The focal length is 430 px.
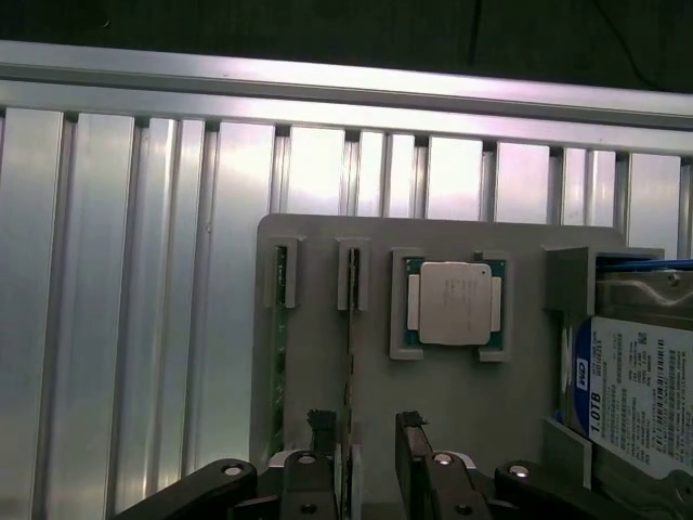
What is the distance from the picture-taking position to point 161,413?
23.4 centimetres

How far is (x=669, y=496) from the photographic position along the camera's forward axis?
156mm

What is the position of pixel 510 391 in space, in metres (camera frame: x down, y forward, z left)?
(0.070, 0.234, -0.091)

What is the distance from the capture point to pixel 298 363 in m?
0.230

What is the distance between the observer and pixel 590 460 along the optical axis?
198 mm

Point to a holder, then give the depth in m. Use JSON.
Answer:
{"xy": [315, 347], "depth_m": 0.231}

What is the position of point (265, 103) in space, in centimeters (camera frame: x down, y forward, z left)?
(-9.2, 24.3, 4.6)

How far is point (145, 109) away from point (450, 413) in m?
0.240

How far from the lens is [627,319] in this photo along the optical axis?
180 mm

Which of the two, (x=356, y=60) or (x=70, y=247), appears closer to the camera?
(x=70, y=247)

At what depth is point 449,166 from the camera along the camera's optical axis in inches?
9.64

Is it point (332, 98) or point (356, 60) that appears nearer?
point (332, 98)

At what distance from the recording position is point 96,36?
1.074 metres

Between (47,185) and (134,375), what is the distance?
117mm

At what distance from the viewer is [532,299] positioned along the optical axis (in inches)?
9.32

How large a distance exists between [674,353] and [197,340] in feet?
0.718

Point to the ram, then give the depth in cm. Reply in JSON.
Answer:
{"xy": [352, 347], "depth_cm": 22.8}

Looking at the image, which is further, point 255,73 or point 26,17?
point 26,17

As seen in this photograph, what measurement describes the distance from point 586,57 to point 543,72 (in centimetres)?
13.2
